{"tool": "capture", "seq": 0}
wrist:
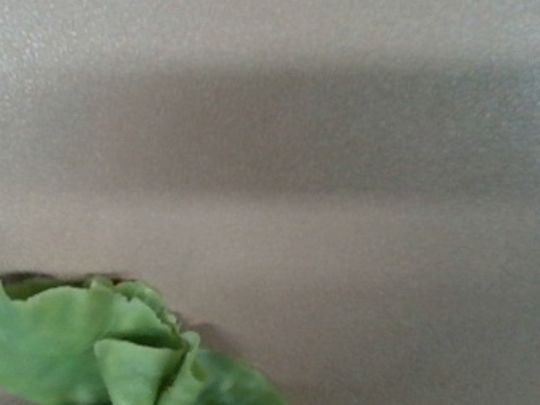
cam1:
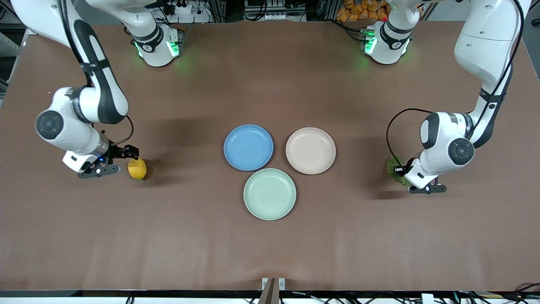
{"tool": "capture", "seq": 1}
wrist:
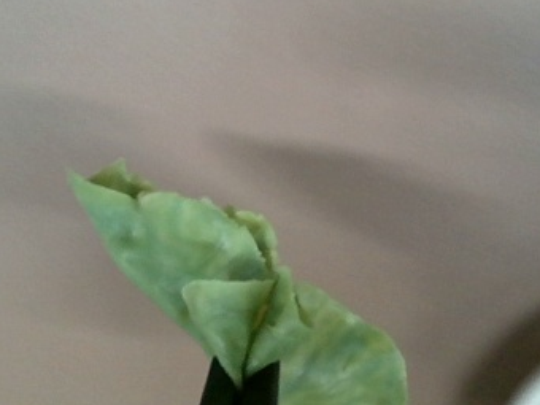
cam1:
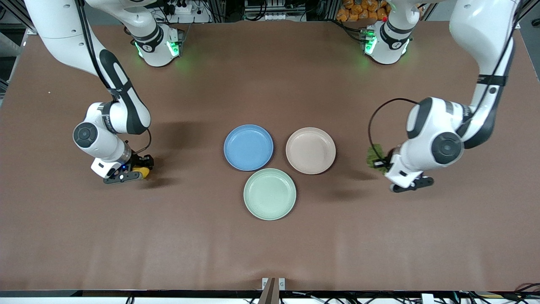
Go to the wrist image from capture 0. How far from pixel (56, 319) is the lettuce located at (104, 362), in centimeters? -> Around 1.5 cm.
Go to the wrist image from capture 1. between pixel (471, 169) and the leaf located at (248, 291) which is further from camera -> Pixel (471, 169).
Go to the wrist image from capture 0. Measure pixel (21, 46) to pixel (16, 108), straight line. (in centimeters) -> Around 1.4 cm.
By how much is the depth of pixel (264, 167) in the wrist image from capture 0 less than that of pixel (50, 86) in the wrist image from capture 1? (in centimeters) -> 12.2 cm.
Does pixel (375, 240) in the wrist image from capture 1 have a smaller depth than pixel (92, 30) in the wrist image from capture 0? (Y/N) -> N.
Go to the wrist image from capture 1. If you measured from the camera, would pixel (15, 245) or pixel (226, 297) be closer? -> Pixel (226, 297).
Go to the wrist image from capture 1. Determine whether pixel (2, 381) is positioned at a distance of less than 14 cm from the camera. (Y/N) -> N.
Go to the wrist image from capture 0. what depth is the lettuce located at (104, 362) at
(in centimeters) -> Around 13.5 cm.
